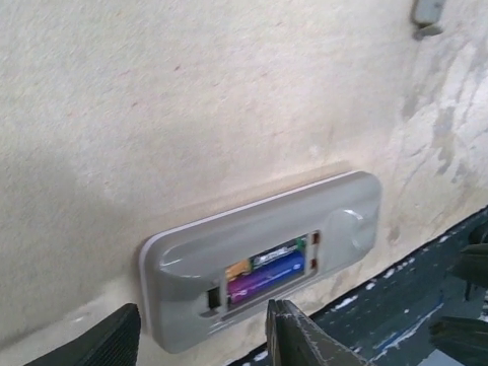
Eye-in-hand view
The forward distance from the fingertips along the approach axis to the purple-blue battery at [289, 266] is 4 cm.
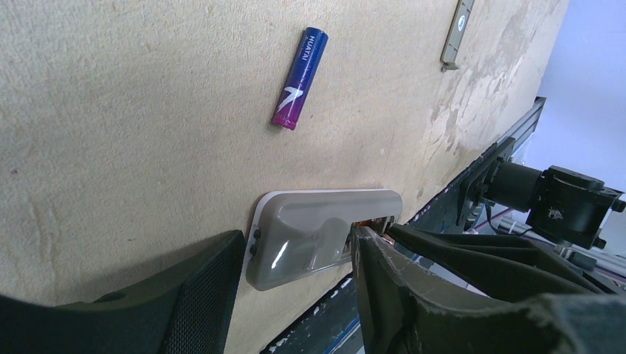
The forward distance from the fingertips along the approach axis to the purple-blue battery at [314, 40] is 5 cm.
